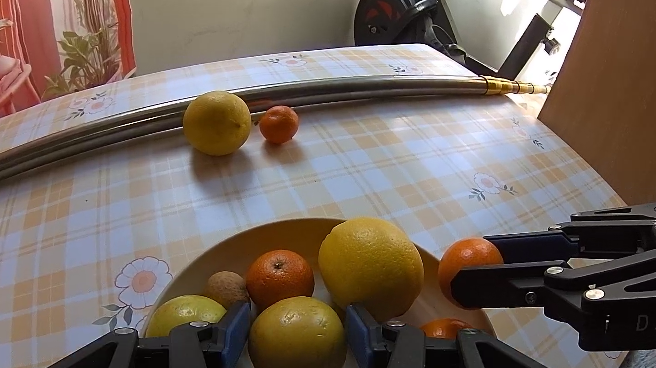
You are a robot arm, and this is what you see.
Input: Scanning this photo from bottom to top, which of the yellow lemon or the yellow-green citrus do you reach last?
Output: the yellow lemon
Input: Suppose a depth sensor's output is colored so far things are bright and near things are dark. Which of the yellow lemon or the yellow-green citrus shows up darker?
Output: the yellow-green citrus
